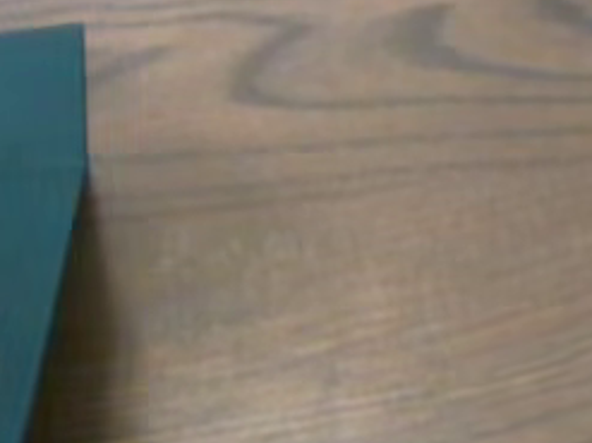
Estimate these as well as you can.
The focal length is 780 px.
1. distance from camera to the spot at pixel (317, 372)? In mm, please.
about 384 millimetres
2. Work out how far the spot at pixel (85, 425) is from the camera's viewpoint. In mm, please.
about 400 millimetres
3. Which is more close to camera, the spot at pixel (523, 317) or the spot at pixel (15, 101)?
the spot at pixel (523, 317)
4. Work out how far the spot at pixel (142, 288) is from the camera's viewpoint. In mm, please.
about 410 millimetres
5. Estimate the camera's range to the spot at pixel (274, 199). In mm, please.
about 408 millimetres
